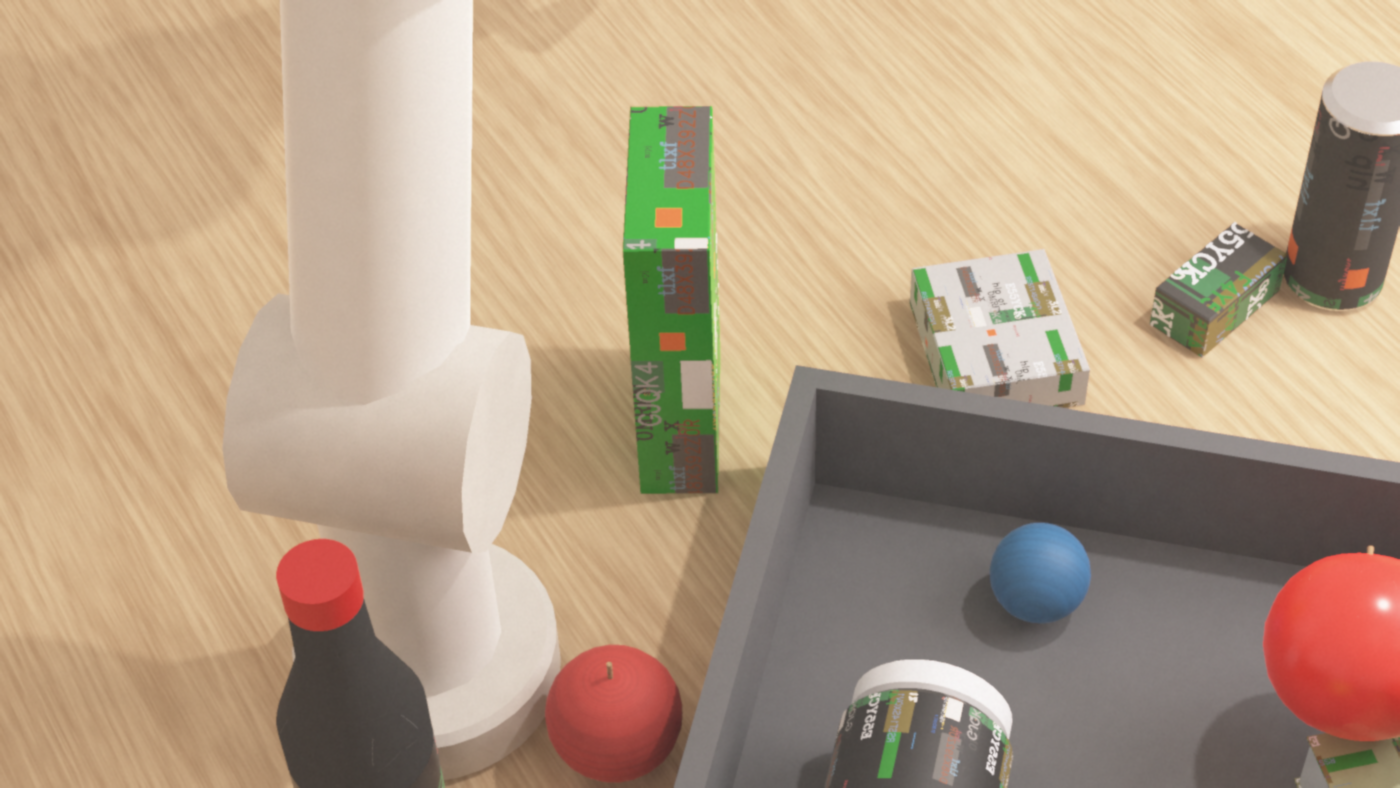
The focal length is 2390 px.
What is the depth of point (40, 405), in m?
1.24
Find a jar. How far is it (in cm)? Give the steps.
Pixel: (922, 730)
Edges: (839, 724), (1010, 724)
Size in pixels = 1010 - 839 = 171 px
Real size ≈ 7.4 cm
Distance from the camera = focal length · real size / size in pixels = 2390 · 7.4 / 171 = 103.4 cm
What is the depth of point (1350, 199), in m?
1.20
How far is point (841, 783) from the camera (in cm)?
100.4
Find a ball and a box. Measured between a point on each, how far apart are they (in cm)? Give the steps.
Ball: at (1040, 573), depth ≈ 109.9 cm
Box: at (673, 297), depth ≈ 108.5 cm
Offset across the image ≈ 21.1 cm
Depth offset = 109.9 - 108.5 = 1.4 cm
Straight-line distance = √(offset across the image² + depth offset²) = √(21.1² + 1.4²) = 21.1 cm
